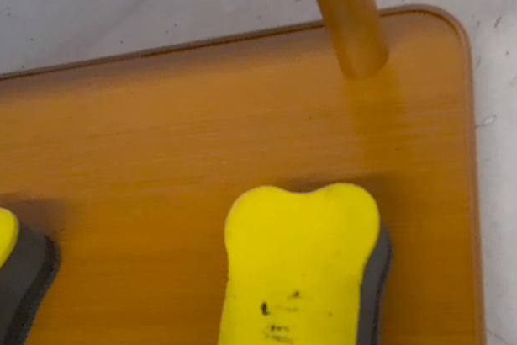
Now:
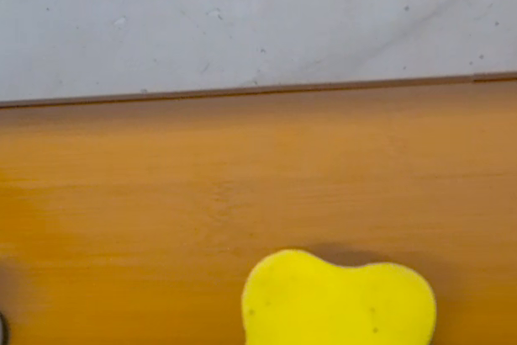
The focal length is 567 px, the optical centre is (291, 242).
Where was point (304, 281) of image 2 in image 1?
out of view
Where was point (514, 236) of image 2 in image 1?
[138, 171]
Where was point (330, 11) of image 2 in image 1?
out of view
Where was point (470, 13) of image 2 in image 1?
out of view
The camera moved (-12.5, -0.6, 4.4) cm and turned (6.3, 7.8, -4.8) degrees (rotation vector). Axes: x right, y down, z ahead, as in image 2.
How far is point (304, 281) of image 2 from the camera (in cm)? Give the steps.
Same point in image 1: out of view, so can't triangulate
Depth by eye: about 11.2 cm
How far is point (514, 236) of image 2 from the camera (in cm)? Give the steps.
Same point in image 1: (138, 171)
Lens distortion: small
With the camera's turn undone = (138, 171) rotated by (-6.3, -7.8, 4.8) degrees = (58, 216)
Disparity in x = 58 - 514 = -456 px
Pixels from centre = 58 - 291 = -233 px
Depth = (focal length * move right - pixels from centre * move ahead) / disparity = (567 * (-12.5) - (-233) * 4.4) / (-456) = (-7087.5 - (-1025.2)) / (-456) = -6062.3 / (-456) = 13.3 cm
